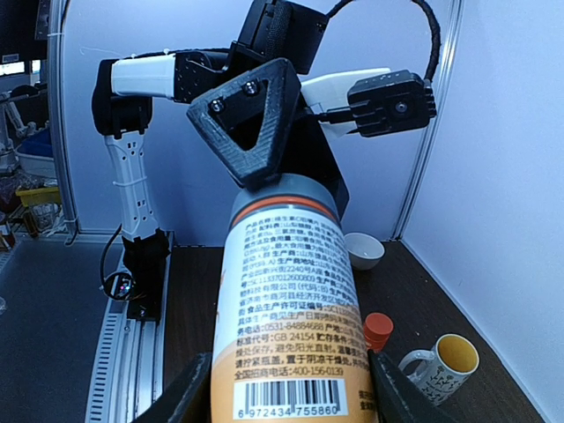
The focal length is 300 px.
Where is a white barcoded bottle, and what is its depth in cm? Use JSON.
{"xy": [291, 360], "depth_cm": 6.8}
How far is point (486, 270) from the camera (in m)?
0.62
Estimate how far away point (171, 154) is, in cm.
68.3
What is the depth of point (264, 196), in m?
0.12
